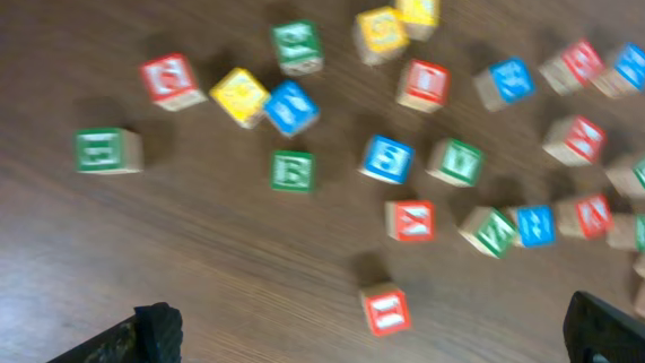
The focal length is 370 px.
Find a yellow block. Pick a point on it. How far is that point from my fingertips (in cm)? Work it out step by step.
Where the fingertips would meet: at (358, 321), depth ~ 9.5 cm
Yellow block: at (382, 27), depth ~ 29.2 cm
Ahead = object depth - fingertip depth = 29.2 - 9.5 = 19.7 cm
Right of the fingertips ~ 1.7 cm
Down from the fingertips ~ -16.5 cm
Straight-line distance = sqrt(ahead**2 + right**2 + down**2) = sqrt(19.7**2 + 1.7**2 + (-16.5)**2) = 25.8 cm
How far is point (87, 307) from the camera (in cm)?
28.6
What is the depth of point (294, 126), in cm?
28.1
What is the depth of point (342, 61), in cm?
31.8
